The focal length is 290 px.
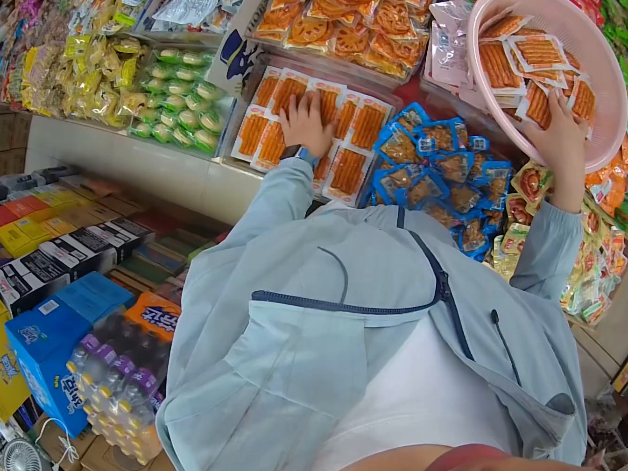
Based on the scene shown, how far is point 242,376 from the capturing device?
16.3 centimetres

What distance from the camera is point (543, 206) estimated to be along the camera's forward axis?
306 millimetres

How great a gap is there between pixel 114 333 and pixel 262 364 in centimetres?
68.2

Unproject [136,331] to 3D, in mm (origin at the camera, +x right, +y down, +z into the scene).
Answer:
(-484, 246, 638)

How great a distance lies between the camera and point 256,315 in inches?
6.95

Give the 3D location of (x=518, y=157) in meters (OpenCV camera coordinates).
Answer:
(0.454, -0.186, 0.513)

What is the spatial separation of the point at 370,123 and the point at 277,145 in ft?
0.63

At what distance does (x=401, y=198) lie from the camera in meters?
0.52

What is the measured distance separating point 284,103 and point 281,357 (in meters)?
0.52

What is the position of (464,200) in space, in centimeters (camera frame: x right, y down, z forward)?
(28.6, -7.1, 49.8)

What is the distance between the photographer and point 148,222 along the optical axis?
130.9cm

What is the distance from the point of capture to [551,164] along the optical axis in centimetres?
27.8

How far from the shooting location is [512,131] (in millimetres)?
311

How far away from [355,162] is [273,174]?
175 mm

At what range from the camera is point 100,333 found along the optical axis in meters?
0.57

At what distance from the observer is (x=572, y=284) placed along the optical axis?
49.9 centimetres
